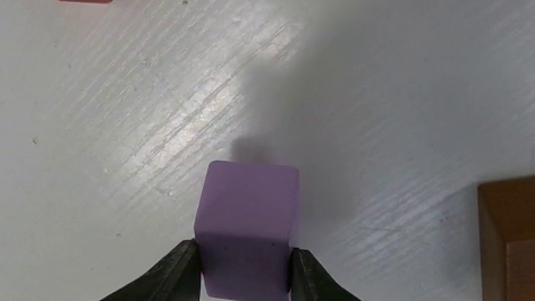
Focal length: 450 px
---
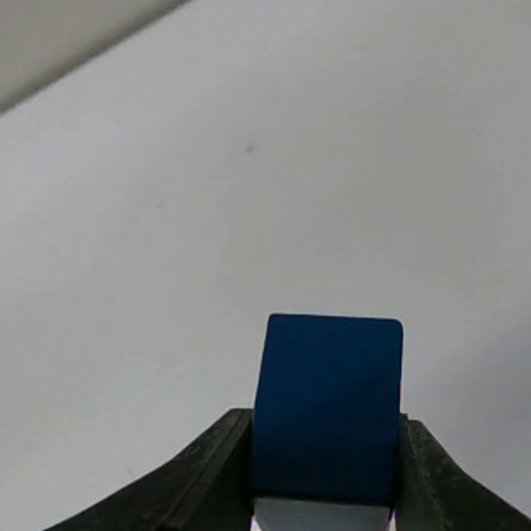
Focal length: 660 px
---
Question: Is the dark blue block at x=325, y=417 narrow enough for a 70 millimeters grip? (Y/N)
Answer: Y

